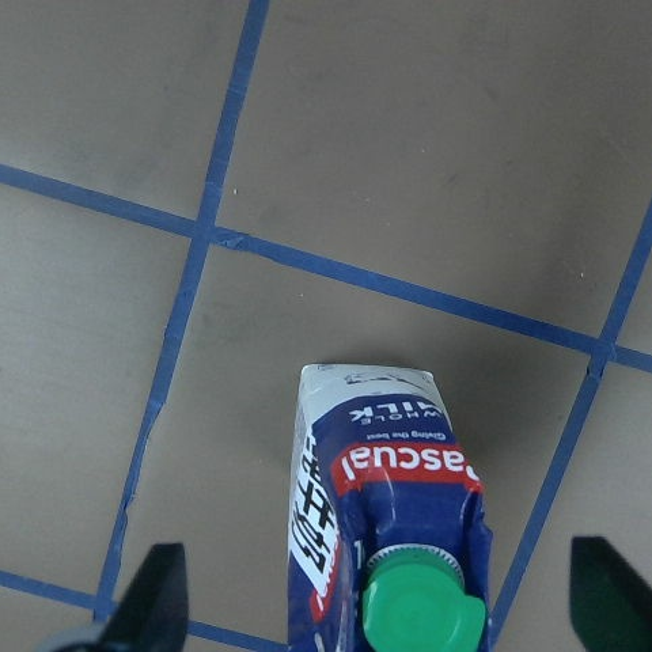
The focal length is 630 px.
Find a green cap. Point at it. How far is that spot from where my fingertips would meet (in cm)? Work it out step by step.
Where the fingertips would meet: pixel (373, 553), depth ≈ 16.0 cm
Green cap: pixel (420, 610), depth ≈ 17.8 cm
Ahead = object depth - fingertip depth = 17.8 - 16.0 = 1.8 cm
Right of the fingertips ≈ 1.4 cm
Down from the fingertips ≈ 2.2 cm
Total distance = √(ahead² + right² + down²) = √(1.8² + 1.4² + 2.2²) = 3.2 cm
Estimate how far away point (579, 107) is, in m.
0.336
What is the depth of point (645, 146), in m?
0.340
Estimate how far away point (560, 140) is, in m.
0.339
